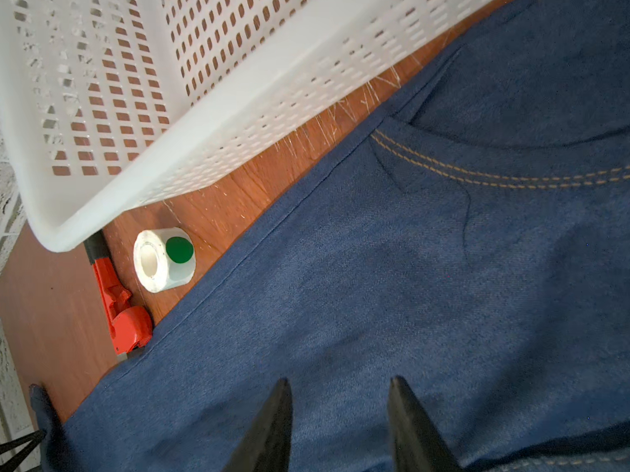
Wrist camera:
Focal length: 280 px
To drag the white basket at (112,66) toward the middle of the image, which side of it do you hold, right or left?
right
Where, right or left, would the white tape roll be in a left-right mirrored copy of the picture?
right
